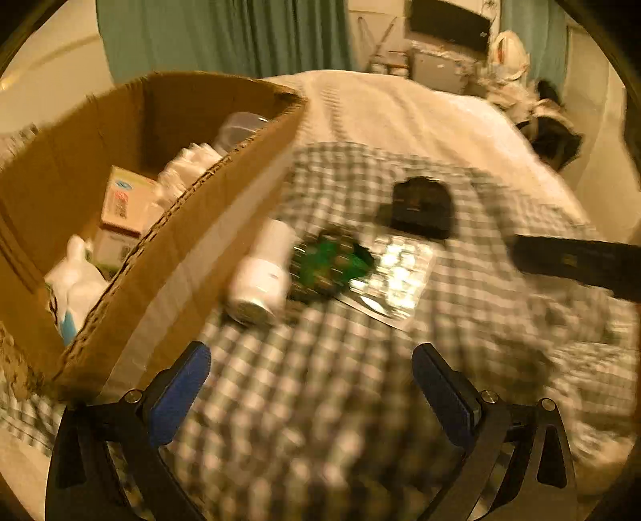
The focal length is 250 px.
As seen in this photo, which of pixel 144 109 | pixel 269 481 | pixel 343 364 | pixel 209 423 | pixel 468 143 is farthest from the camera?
pixel 468 143

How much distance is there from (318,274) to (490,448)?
168 mm

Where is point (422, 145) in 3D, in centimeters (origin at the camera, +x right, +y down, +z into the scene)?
(17.2, -20.1, 31.8)

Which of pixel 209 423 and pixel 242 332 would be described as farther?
pixel 242 332

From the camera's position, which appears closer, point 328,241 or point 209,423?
point 209,423

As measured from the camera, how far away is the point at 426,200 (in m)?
0.21

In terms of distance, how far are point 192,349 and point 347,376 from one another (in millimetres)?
100

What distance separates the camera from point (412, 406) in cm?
11.8

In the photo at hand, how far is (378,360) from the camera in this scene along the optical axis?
15.4 cm

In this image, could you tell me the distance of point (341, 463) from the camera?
99 millimetres

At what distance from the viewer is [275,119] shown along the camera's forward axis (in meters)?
0.14

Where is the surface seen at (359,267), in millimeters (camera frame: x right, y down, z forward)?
(36, -5, 185)

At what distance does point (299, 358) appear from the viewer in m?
0.17

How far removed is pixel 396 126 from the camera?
335 millimetres

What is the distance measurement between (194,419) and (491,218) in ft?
1.14

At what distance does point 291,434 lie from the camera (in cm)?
12.2

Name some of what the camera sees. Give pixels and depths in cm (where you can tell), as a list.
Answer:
- green bead packet [331,263]: 19.5 cm
- clear blister pack [394,276]
- black box [422,208]: 21.0 cm
- white bottle [262,272]: 17.5 cm
- dark bar [577,264]
- cardboard box [168,240]

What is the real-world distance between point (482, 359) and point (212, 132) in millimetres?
326
